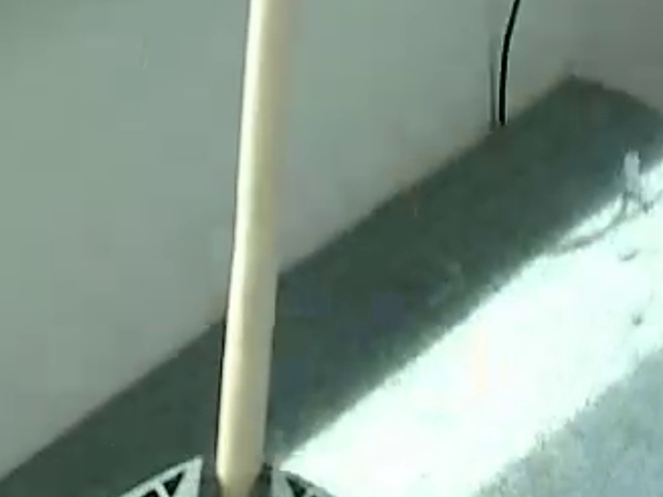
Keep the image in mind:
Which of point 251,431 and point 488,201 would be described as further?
point 488,201

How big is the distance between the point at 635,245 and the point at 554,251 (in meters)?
0.044

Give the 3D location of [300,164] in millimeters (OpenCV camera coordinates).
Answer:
(-17, -45, 499)

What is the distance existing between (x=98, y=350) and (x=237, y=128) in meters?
0.138

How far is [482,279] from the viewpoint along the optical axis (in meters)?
0.537

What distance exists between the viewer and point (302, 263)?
53.8cm

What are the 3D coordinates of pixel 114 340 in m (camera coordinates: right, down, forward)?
(-0.116, 0.049, 0.481)

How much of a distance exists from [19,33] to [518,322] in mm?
295

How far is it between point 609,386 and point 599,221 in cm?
12.0

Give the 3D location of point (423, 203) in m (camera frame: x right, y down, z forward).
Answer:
(0.058, -0.028, 0.578)

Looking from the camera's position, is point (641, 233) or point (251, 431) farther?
point (641, 233)

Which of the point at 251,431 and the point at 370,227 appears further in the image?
the point at 370,227

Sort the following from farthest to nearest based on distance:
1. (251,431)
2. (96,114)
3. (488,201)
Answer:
(488,201) > (96,114) > (251,431)

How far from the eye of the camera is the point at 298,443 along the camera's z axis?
486 millimetres

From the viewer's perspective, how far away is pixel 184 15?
41.4 cm

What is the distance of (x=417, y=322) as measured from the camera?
52.6 cm

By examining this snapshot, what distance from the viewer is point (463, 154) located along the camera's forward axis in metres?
0.577

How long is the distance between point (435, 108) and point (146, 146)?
7.21 inches

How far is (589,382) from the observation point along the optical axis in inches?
18.48

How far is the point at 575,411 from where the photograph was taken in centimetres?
45.9

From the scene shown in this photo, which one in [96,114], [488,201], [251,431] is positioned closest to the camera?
[251,431]

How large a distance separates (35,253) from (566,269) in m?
0.291

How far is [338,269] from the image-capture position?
0.560m
